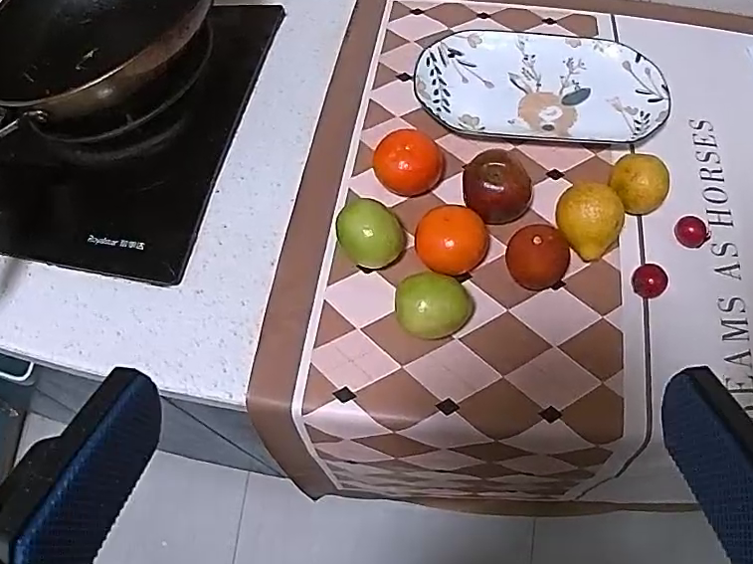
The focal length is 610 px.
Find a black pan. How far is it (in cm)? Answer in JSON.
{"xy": [94, 26], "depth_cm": 66.3}
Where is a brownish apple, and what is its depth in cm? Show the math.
Location: (496, 187)
Edge pixels: (497, 149), (497, 224)
Apparent span = 224 - 149 = 75 px
Real span ≈ 6.6 cm
Distance from the camera = focal length · real span / apparent span = 610 · 6.6 / 75 = 53.7 cm
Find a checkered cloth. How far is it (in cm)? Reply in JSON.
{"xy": [507, 408], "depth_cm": 46.0}
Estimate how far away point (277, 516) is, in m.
1.085
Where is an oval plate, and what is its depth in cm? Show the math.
Location: (496, 85)
Edge pixels: (414, 77), (669, 96)
Apparent span = √((669 - 414)² + (96 - 77)²) = 256 px
Real span ≈ 27.9 cm
Distance from the camera = focal length · real span / apparent span = 610 · 27.9 / 256 = 66.5 cm
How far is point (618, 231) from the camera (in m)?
0.516
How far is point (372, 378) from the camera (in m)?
0.480
